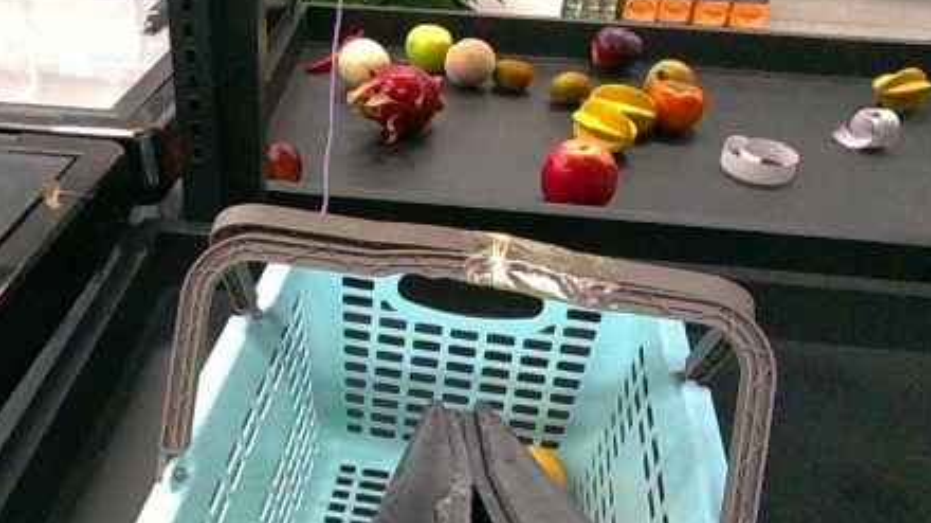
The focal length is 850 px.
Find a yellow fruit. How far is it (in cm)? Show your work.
Position in the image: (597, 119)
Opposite edges: (577, 113), (633, 137)
Span in the image = √((633 - 577)² + (137 - 113)²) = 61 px
True span ≈ 9.2 cm
Distance = focal length · true span / span in the image = 850 · 9.2 / 61 = 128.2 cm
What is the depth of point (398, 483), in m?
0.08
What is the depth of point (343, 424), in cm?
70.3
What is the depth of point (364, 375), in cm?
67.2
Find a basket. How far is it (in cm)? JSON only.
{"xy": [318, 382], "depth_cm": 67.8}
